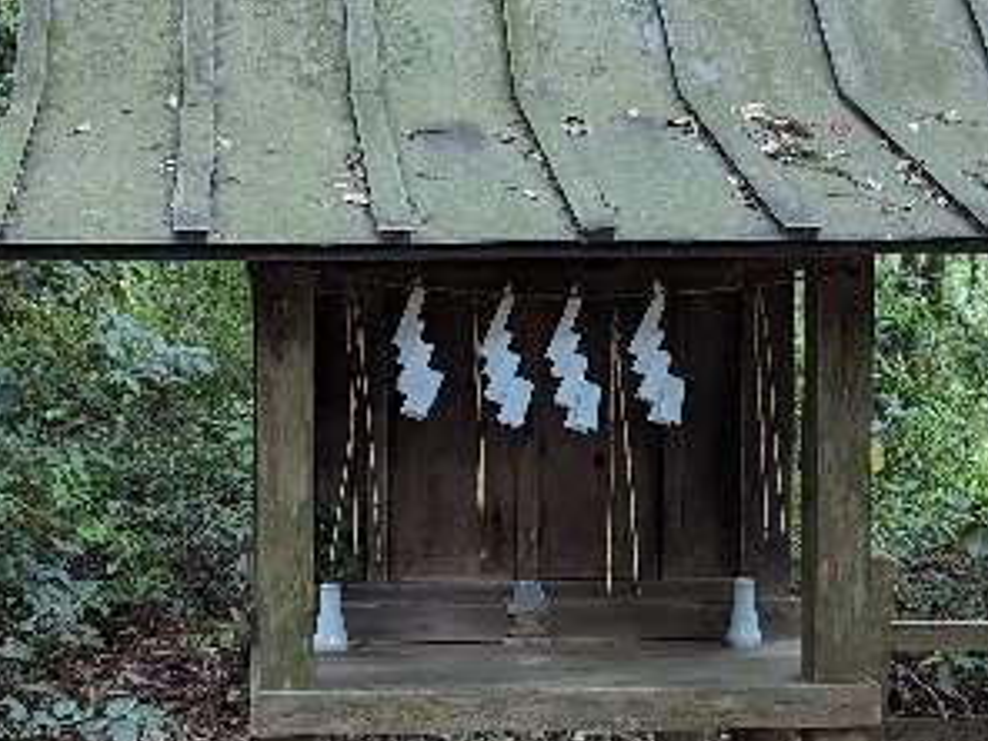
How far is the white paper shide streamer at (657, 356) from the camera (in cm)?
466.8
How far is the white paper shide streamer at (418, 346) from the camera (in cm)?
460.2
